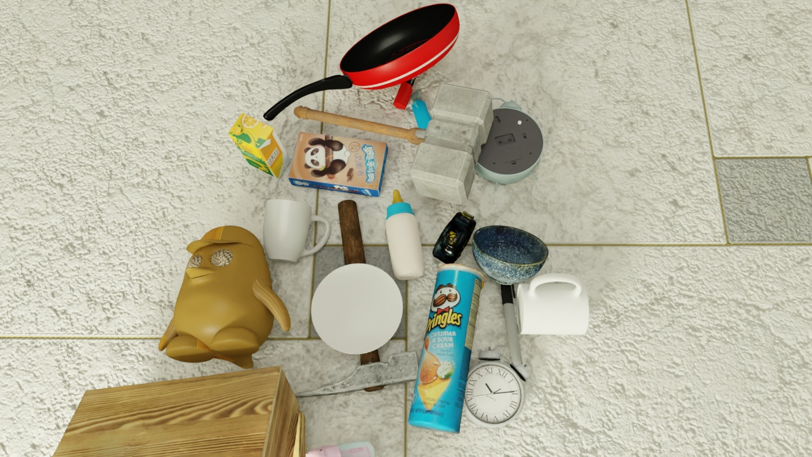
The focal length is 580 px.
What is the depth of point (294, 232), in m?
0.881
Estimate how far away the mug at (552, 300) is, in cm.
83.7
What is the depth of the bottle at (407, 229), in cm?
91.0
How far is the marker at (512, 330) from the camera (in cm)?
86.2
